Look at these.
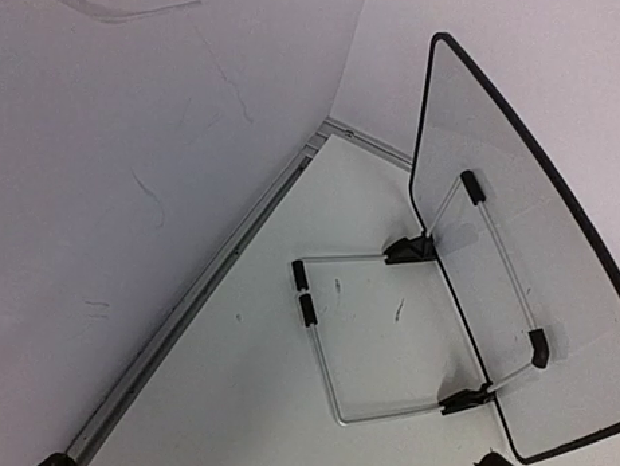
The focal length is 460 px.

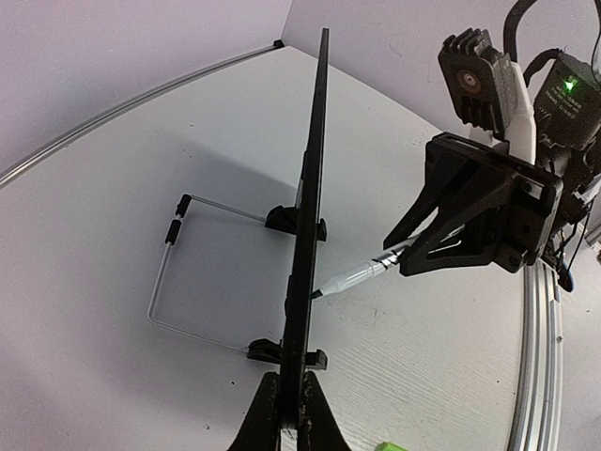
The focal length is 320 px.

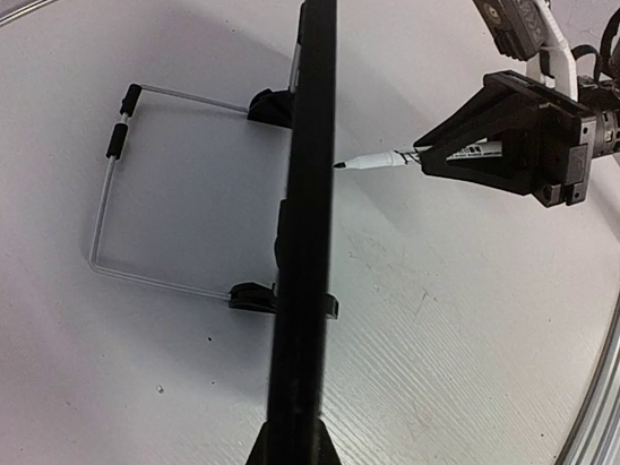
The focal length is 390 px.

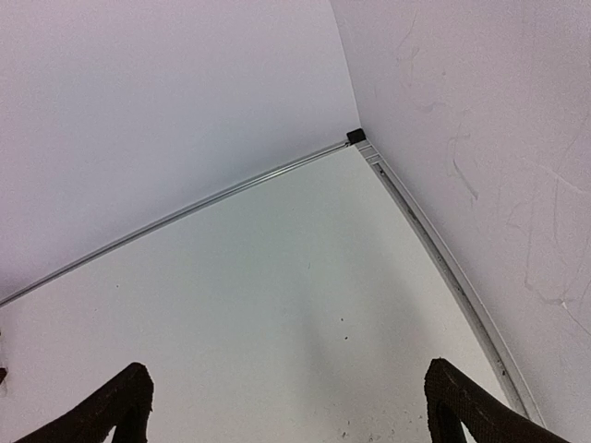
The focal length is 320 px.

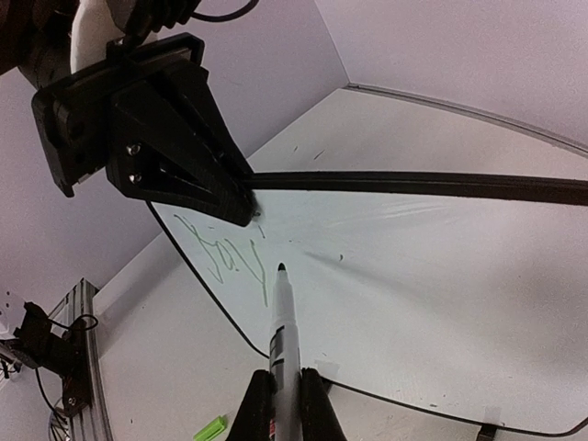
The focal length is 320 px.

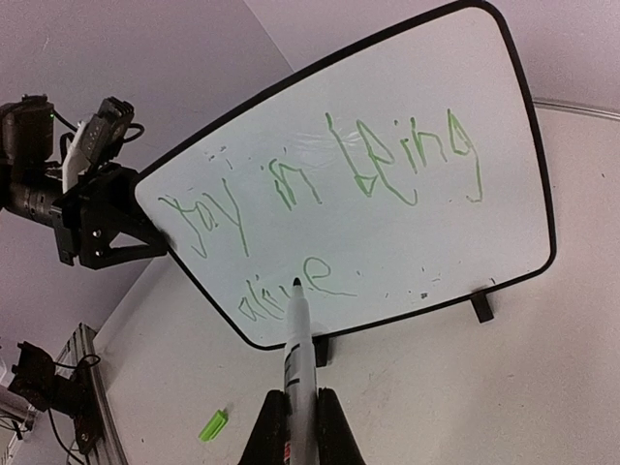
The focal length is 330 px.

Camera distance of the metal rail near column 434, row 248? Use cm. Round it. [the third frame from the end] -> About 35 centimeters.
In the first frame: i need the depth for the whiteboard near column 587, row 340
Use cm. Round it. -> 22 centimeters from the camera.
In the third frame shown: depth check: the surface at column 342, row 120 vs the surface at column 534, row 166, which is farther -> I'd go with the surface at column 342, row 120.
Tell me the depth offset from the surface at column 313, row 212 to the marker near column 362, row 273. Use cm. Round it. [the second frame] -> About 5 centimeters further away.
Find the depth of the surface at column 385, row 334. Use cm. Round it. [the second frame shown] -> Close to 33 centimeters.
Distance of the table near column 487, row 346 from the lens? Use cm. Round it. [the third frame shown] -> About 31 centimeters.
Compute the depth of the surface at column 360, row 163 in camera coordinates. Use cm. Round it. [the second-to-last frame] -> Somewhere near 47 centimeters.
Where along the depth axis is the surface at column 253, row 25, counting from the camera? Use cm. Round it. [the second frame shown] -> I'd estimate 67 centimeters.
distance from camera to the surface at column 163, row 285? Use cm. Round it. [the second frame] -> About 30 centimeters.
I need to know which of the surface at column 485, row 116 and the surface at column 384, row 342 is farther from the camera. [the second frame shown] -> It's the surface at column 384, row 342.
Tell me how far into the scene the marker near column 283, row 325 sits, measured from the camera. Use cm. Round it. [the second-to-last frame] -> About 11 centimeters from the camera.
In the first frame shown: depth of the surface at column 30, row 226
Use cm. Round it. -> Its depth is about 18 centimeters.
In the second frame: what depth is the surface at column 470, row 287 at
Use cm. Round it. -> Close to 41 centimeters.
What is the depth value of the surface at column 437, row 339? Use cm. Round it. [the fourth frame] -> Somewhere near 28 centimeters.
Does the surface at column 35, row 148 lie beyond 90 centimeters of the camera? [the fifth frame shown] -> nope
